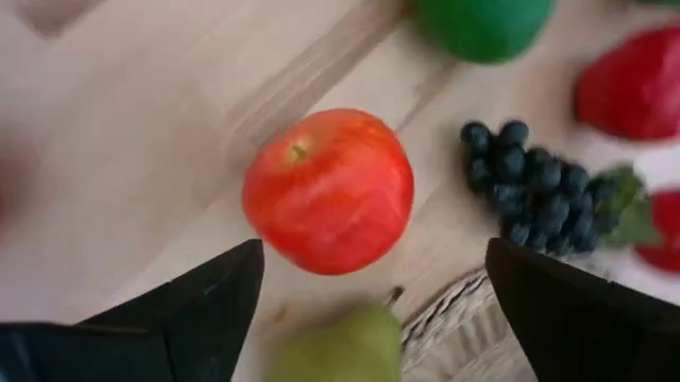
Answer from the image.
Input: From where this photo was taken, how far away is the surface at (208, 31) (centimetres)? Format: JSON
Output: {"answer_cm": 16.1}
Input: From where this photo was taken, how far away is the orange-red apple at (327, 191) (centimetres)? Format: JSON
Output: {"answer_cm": 12.4}
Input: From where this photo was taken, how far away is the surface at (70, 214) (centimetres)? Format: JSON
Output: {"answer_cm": 15.0}
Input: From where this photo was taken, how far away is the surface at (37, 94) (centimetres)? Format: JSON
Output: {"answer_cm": 14.0}
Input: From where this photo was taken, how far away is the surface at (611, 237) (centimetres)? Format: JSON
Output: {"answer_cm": 24.3}
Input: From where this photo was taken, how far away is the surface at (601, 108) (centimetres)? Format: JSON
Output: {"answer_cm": 23.9}
